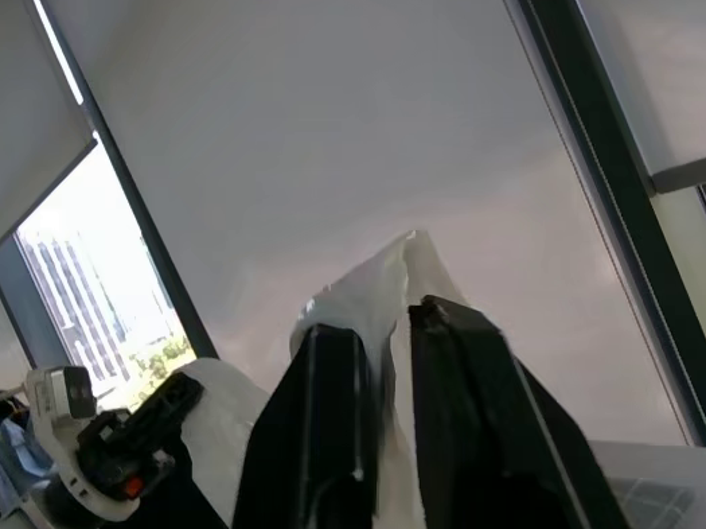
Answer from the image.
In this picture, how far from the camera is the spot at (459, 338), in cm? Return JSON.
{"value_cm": 7.8}
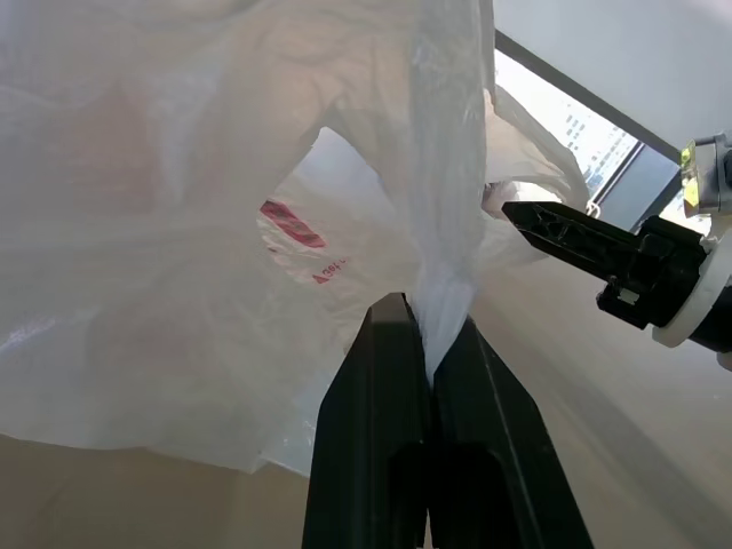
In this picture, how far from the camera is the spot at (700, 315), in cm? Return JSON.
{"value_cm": 21.7}
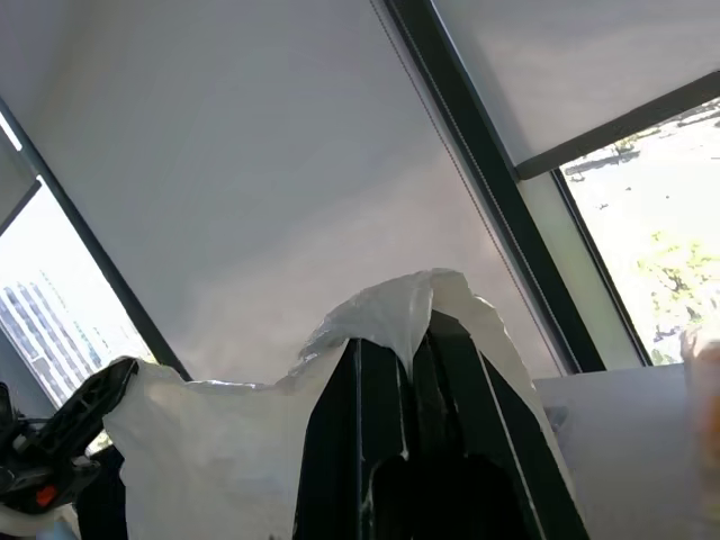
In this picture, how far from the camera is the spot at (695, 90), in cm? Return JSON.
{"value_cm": 53.2}
